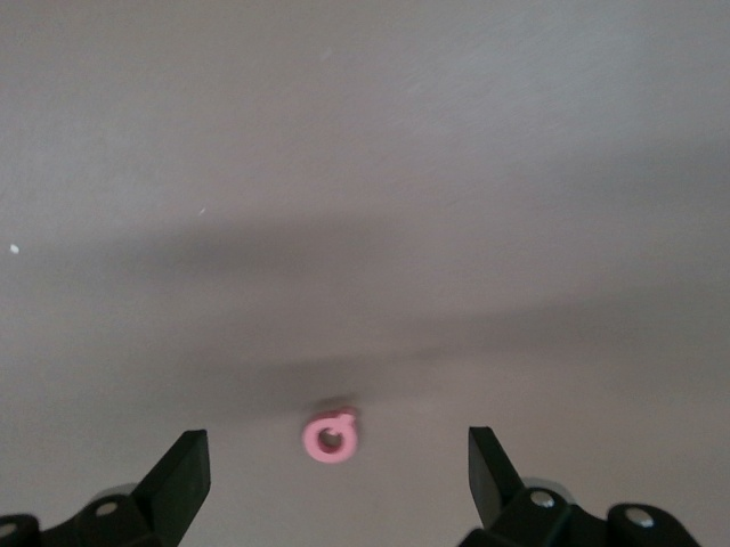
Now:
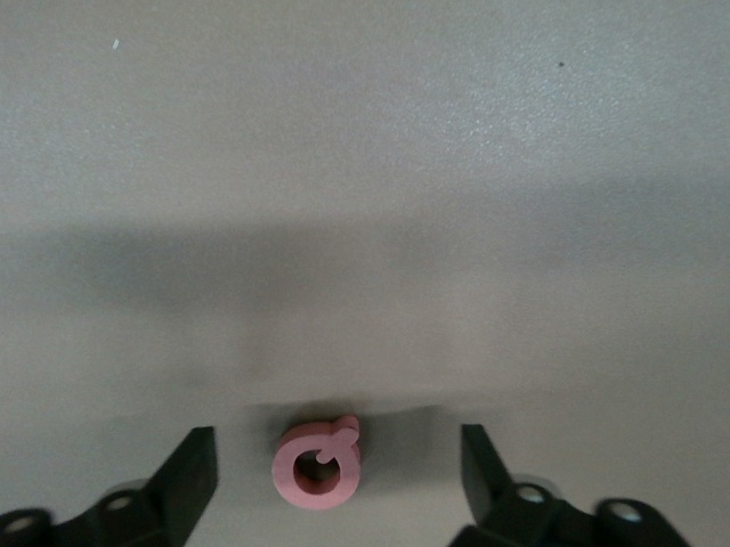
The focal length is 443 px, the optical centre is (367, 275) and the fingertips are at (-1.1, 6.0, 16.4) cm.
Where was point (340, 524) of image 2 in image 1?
[348, 472]
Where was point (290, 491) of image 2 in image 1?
[313, 452]
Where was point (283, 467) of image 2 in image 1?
[308, 438]
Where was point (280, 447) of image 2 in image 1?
[305, 425]
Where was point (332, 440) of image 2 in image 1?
[338, 421]
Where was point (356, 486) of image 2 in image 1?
[358, 448]
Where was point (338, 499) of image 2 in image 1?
[346, 456]
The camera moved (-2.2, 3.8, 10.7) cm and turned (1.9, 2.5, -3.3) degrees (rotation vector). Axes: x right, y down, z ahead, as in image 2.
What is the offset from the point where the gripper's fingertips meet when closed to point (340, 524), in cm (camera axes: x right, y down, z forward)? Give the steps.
In image 1: (348, 472)
Lens distortion: small
Without the rotation = (348, 472) rotated by (-1.9, -2.5, 3.3) degrees = (316, 489)
Disparity in y = 489 - 524 = -35 px
Pixels from centre = 489 - 275 = 214 px
Depth = (focal length * move down - pixels from centre * move ahead) / disparity = (443 * 3.8 - 214 * 10.7) / (-35) = (1683.4 - 2289.8) / (-35) = -606.4 / (-35) = 17.3 cm
Right of the camera = (x - centre x) * depth / focal length = (340 - 367) * 17.3 / 443 = -1.1 cm
Down from the camera = (y - centre y) * depth / focal length = (524 - 275) * 17.3 / 443 = 9.7 cm
From the fingertips = (right, down, depth) - fingertips = (-1.1, 9.7, 17.3) - (-1.1, 6.0, 16.4) = (0.0, 3.7, 0.9) cm
Between the fingers? no
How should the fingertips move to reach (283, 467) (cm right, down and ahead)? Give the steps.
In image 1: (308, 438)
Lens distortion: small, but there's too little parallax to triangulate reliably
Depth by eye ~ 15.9 cm
Right of the camera = (x - centre x) * depth / focal length = (283 - 367) * 15.9 / 443 = -3.0 cm
Down from the camera = (y - centre y) * depth / focal length = (467 - 275) * 15.9 / 443 = 6.9 cm
From the fingertips = (right, down, depth) - fingertips = (-3.0, 6.9, 15.9) - (-1.1, 6.0, 16.4) = (-1.9, 0.9, -0.5) cm
Between the fingers? yes
